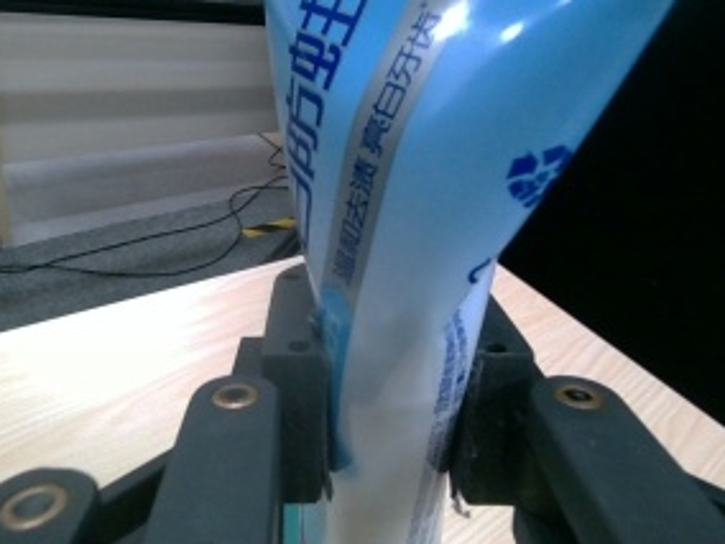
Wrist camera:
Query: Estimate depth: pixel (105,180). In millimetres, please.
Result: 1707
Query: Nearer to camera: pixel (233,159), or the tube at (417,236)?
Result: tube at (417,236)
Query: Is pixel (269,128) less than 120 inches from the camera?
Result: yes
